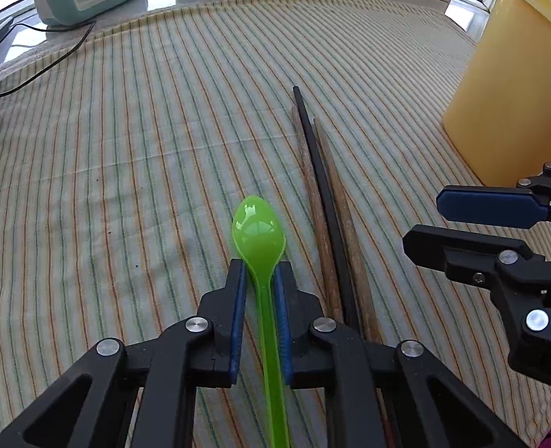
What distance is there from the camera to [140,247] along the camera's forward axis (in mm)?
126

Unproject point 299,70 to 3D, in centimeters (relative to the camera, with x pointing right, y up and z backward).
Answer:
(2.1, 12.1, -20.4)

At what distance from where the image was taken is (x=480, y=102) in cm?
15.0

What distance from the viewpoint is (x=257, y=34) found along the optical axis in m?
0.23

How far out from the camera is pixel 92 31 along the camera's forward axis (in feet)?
0.69

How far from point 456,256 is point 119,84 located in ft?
0.77

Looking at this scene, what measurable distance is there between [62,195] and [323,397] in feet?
0.55

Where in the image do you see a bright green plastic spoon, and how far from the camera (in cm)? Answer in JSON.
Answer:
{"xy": [257, 229], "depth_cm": 12.5}

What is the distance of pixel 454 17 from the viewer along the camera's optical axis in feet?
1.41

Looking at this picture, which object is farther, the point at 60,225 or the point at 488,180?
the point at 488,180

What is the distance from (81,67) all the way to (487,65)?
320 mm

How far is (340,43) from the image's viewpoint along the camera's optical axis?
23.7 cm

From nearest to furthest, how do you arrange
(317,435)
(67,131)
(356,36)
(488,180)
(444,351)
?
(317,435) → (444,351) → (67,131) → (488,180) → (356,36)

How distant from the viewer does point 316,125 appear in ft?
0.58

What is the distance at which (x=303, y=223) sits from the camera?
0.473ft

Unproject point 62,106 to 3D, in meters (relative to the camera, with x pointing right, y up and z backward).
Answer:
(-0.161, 0.086, -0.159)

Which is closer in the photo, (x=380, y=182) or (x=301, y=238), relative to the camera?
(x=301, y=238)

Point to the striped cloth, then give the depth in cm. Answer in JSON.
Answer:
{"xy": [117, 164], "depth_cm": 14.4}

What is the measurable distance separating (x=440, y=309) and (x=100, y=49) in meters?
0.33
